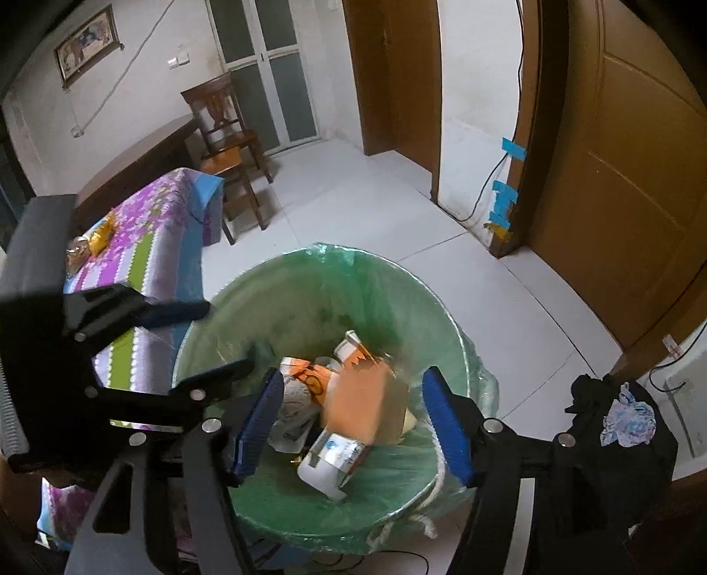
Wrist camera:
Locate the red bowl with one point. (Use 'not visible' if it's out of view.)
not visible

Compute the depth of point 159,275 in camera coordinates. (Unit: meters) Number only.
0.286

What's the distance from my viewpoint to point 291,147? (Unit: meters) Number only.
2.322

